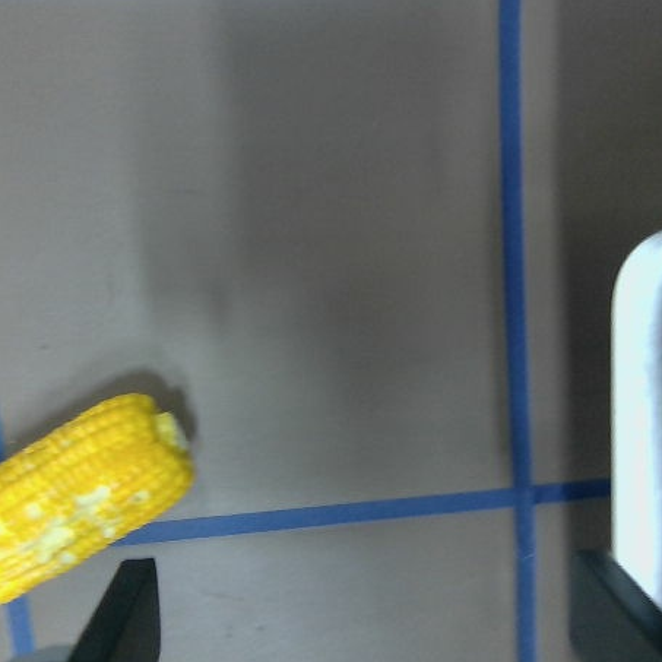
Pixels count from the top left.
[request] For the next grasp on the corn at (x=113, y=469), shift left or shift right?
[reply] Left
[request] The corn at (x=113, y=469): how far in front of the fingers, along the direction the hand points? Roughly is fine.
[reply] Approx. 0.10 meters
